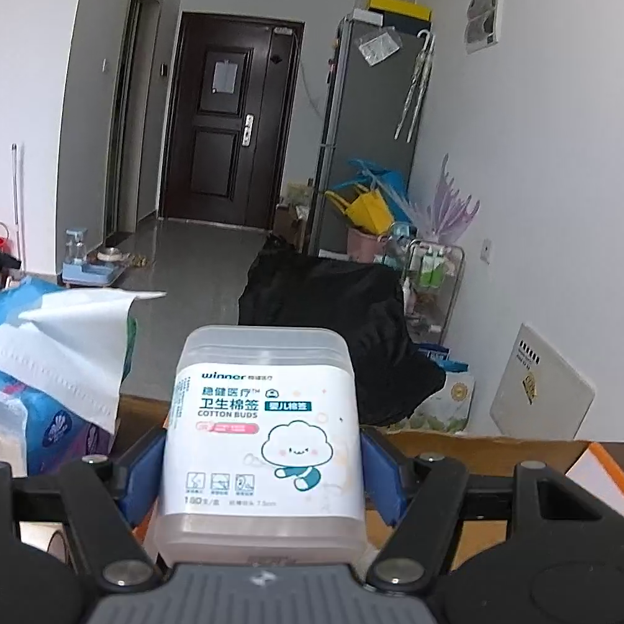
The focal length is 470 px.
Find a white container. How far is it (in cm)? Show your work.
Pixel: (262, 454)
Edges: (166, 445), (359, 445)
Size in pixels = 359 − 166 = 193 px
True size ≈ 5.5 cm
Distance = focal length × true size ÷ size in pixels = 470 × 5.5 ÷ 193 = 13.4 cm
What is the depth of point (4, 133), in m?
2.127
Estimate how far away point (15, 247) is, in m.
2.396
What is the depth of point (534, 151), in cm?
128.5
